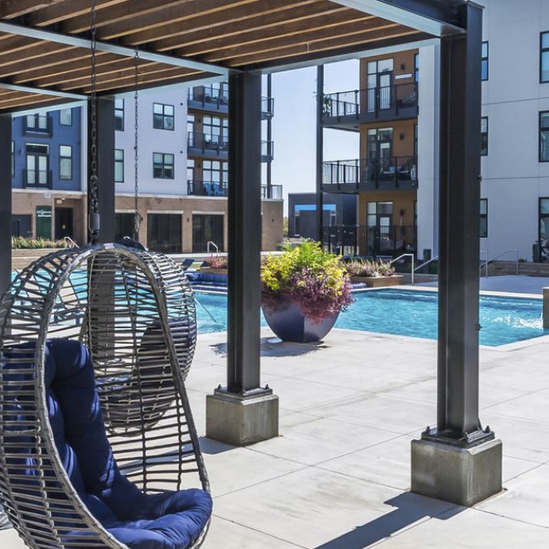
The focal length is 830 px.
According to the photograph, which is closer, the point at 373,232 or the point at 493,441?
the point at 493,441

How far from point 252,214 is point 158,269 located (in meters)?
1.55

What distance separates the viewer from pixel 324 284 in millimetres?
11133

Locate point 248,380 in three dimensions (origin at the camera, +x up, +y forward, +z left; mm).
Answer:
(-794, 6264, 194)

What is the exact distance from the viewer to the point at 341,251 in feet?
104

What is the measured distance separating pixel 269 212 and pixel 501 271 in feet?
52.9

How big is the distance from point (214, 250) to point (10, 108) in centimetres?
3057

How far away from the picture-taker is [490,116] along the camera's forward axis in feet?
95.3

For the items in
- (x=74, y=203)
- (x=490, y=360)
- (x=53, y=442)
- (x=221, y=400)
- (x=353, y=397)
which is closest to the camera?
(x=53, y=442)

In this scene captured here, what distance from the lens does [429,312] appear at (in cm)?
1765

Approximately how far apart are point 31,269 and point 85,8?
2292 millimetres

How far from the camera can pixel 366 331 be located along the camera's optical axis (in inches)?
541

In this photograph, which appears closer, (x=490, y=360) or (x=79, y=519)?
(x=79, y=519)

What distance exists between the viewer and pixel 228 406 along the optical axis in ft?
20.6

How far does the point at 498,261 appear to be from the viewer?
1113 inches

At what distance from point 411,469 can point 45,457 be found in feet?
10.1

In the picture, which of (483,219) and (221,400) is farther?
(483,219)

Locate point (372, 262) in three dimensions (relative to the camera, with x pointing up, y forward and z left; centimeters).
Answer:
(36, 2386, -278)

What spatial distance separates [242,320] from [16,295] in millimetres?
3037

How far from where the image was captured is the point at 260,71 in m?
6.26

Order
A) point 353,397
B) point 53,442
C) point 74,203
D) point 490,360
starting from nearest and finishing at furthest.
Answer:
point 53,442
point 353,397
point 490,360
point 74,203

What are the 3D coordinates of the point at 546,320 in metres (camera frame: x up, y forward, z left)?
(-0.75, 13.70, -4.42)

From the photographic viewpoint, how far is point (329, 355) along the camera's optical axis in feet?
34.8
